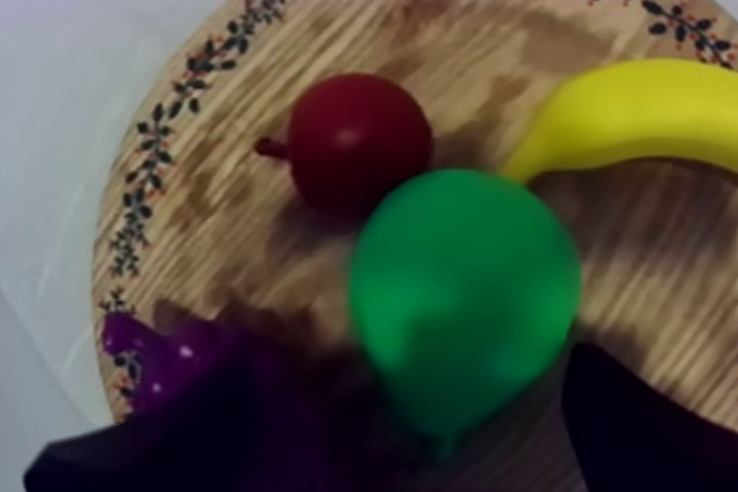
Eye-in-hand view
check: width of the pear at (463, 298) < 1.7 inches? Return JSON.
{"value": false}
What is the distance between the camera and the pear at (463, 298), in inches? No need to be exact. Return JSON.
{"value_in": 5}
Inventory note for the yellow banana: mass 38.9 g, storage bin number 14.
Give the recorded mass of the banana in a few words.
38.9 g
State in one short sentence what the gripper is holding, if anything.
The gripper doesn't appear to be holding anything, as its dark fingers are spread apart.
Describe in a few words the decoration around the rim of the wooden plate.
dark leafy sprigs with small red dots
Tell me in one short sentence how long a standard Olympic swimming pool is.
A standard Olympic swimming pool is 50 metres long.
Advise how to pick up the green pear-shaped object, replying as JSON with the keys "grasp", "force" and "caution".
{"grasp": "close the fingers on opposite sides of its wide, rounded part", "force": "gentle but firm", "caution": "avoid bumping the fruit beside it"}
